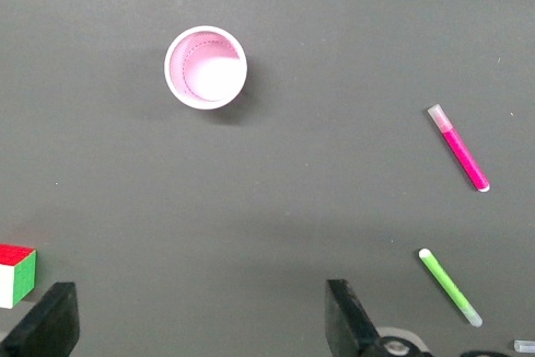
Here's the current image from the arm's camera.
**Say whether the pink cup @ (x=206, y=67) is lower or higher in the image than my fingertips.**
higher

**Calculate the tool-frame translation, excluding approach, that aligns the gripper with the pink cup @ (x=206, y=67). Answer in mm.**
left by 21 / up by 133

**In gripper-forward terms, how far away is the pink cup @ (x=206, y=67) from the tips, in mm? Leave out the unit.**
402

